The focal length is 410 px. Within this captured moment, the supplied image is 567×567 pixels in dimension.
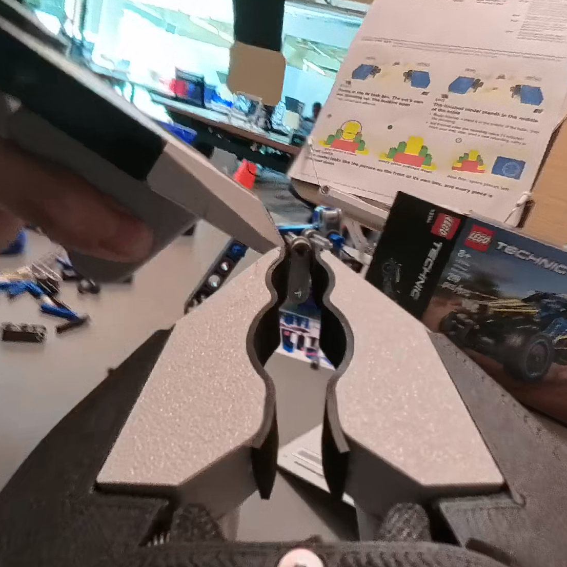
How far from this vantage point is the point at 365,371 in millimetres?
83

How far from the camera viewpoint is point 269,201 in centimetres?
443.7

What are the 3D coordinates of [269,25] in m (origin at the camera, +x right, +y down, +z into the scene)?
(-0.054, -1.181, 1.908)

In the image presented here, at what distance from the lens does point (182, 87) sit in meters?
4.330

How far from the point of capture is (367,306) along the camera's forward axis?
0.101 m

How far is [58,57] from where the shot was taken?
0.398 feet

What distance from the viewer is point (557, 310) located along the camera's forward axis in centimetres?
33.9

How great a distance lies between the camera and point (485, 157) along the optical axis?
0.470 meters

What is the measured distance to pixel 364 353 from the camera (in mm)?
87

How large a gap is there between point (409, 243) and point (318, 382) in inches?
6.47

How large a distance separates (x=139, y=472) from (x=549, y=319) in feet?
1.226

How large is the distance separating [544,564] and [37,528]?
0.226ft

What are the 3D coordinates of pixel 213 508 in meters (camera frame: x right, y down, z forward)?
(-0.011, 0.038, 0.069)

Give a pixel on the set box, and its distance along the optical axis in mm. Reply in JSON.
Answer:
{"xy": [543, 307], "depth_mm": 342}
